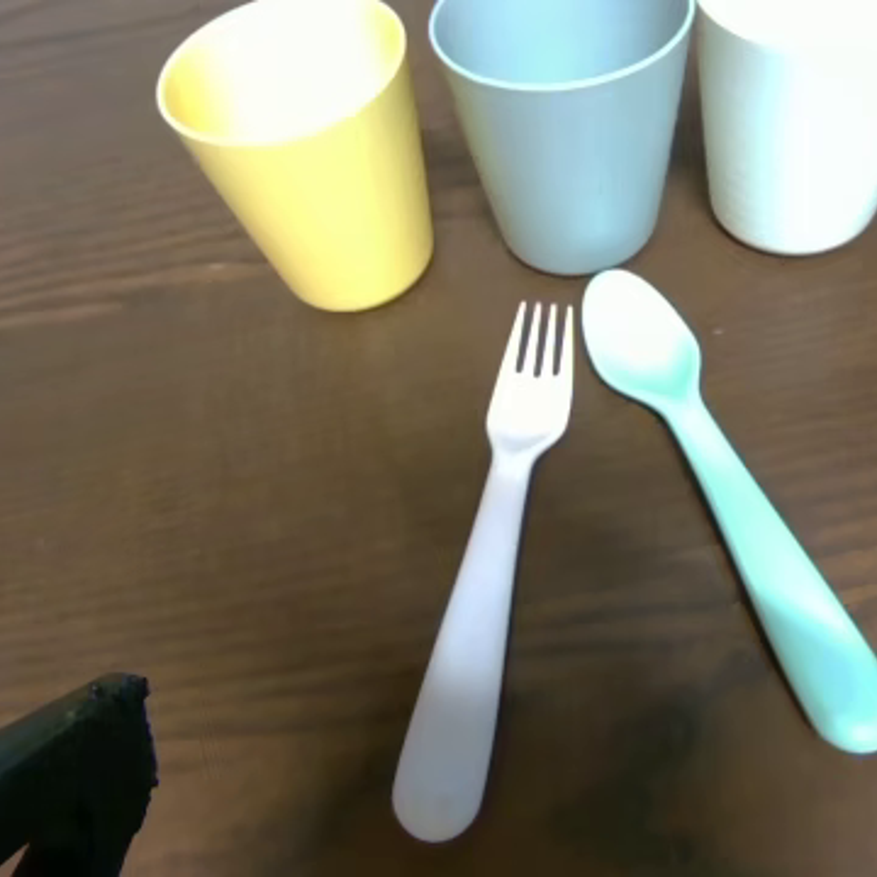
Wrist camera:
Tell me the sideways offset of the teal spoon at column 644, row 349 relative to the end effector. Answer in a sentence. The side-to-side move that centers the gripper on the teal spoon at column 644, row 349 is 40 mm right.
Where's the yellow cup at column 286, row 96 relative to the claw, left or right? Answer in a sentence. To bring the tool in line with the yellow cup at column 286, row 96, nudge it left.
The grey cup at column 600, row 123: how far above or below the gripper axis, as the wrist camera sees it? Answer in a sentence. The TCP, moving up or down in the tool frame to center on the grey cup at column 600, row 123, needs to go 55 mm up.
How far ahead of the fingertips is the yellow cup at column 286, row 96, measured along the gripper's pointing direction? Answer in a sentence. The approach-axis offset between the TCP and the yellow cup at column 286, row 96 is 221 mm.
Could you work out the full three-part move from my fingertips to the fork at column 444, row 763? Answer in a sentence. The TCP reaches the fork at column 444, row 763 after a tool-frame translation of 18 mm left, 85 mm down and 69 mm forward.
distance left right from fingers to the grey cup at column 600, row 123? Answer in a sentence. The side offset from the fingertips to the grey cup at column 600, row 123 works out to 23 mm right.
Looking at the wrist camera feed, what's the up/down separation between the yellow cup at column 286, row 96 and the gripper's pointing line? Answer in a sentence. In the wrist view, the vertical jog that puts the tool tip in line with the yellow cup at column 286, row 96 is 59 mm up.
